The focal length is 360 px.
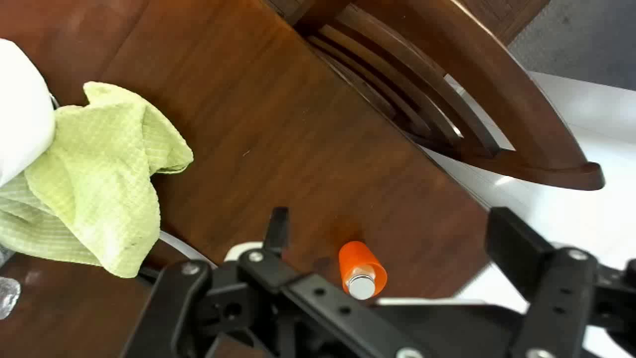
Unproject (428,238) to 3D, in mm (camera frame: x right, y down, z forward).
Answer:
(211, 113, 708)

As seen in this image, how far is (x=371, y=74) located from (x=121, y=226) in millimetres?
458

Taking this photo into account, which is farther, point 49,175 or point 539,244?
point 49,175

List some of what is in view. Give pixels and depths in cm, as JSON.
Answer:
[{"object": "jar lid", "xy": [361, 287], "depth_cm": 58.6}, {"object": "chair", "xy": [477, 84], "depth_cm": 44.8}]

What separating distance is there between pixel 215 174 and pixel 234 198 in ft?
0.165

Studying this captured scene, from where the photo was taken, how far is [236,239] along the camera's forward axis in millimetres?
637

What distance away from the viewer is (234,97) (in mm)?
539

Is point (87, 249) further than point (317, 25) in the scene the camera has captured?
Yes

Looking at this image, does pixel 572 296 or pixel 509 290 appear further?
pixel 509 290

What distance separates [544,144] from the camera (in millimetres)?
462

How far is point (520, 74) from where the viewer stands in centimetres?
40.9

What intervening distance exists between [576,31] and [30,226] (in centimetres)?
184.4

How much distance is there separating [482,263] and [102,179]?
70.7 centimetres

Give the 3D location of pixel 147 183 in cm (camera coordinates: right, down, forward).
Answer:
(-24.1, 0.4, 51.0)

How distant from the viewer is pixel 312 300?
88mm

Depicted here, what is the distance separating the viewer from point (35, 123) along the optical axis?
1.416ft

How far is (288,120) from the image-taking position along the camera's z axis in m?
0.566

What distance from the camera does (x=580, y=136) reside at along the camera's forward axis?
793mm
